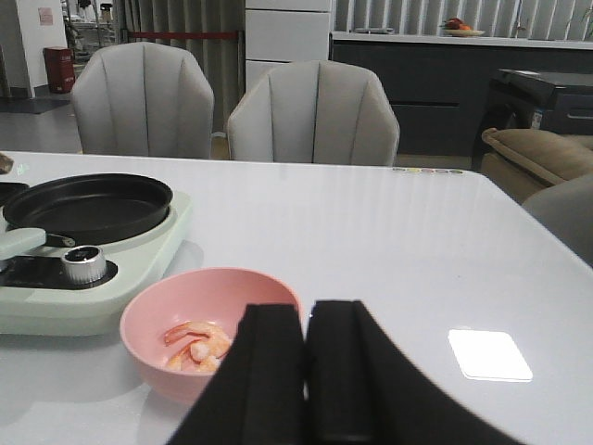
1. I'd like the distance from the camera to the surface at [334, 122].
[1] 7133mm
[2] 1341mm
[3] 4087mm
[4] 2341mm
[2] 1341mm
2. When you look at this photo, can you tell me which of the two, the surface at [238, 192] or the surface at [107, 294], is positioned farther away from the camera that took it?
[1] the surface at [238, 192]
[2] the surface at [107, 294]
[1] the surface at [238, 192]
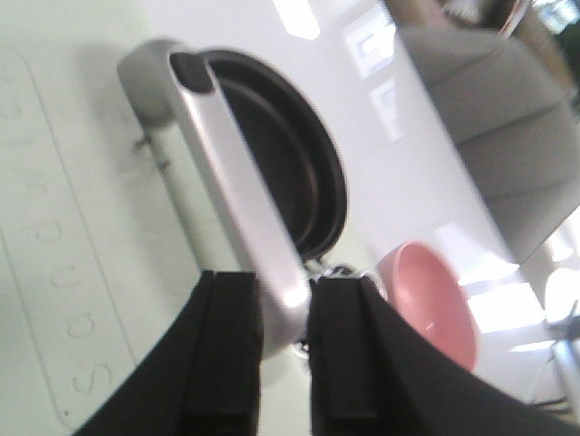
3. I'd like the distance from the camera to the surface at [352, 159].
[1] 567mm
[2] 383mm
[1] 567mm
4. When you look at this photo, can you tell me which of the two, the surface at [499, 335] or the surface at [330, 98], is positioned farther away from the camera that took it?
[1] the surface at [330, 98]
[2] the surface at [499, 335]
[2] the surface at [499, 335]
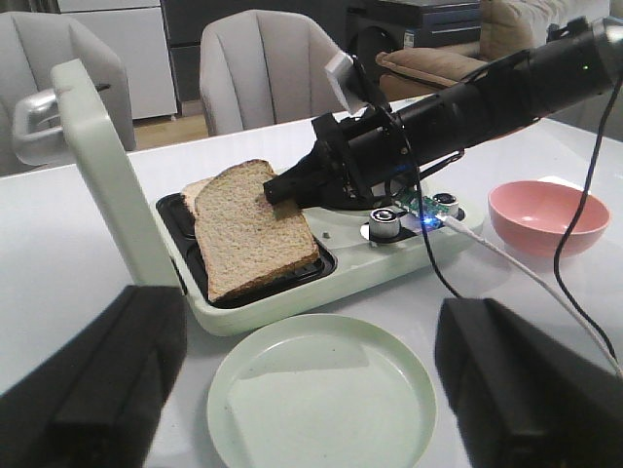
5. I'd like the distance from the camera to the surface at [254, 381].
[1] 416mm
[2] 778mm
[1] 416mm
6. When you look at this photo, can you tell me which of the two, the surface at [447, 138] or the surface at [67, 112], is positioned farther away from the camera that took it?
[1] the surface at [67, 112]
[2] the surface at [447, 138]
[2] the surface at [447, 138]
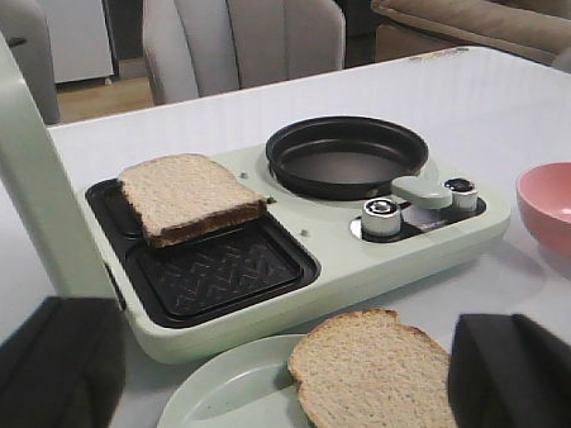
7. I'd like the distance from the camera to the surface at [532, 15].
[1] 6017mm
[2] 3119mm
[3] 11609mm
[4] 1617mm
[4] 1617mm
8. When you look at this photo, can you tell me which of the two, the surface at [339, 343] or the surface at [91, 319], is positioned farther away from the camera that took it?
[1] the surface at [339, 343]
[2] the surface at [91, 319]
[1] the surface at [339, 343]
